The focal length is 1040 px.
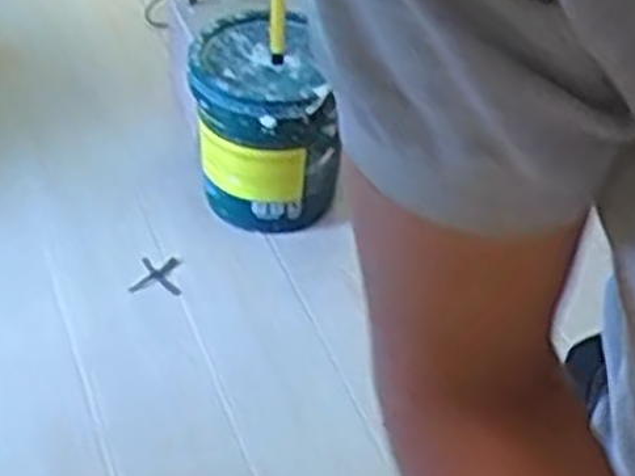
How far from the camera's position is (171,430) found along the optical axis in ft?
5.409

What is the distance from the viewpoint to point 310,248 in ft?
5.671

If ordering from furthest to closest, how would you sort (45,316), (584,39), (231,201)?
(231,201), (45,316), (584,39)

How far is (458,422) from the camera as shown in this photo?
1.154ft

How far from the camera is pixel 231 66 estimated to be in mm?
1661

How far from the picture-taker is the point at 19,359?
5.129ft

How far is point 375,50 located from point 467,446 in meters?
0.147

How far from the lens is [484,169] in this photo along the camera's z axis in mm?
278

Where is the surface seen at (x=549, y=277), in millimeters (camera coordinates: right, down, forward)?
(80, 14, 354)

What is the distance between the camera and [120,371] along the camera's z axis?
165.4 cm

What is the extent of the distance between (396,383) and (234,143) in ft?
4.524

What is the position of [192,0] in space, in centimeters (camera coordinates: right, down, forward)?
(-22.4, -42.4, 185.5)

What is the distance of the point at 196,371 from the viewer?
172.1 centimetres

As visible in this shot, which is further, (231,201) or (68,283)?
(231,201)

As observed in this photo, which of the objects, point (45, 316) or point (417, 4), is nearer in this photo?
point (417, 4)

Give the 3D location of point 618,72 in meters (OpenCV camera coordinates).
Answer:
(0.072, -0.040, 0.247)

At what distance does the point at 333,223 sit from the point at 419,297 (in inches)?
56.90

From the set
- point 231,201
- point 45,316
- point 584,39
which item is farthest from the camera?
point 231,201

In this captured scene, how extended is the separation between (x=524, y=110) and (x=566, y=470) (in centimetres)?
15.1

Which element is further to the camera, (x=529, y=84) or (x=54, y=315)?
(x=54, y=315)

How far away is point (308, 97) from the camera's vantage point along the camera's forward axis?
1.631 meters

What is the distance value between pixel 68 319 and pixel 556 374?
134.4 centimetres
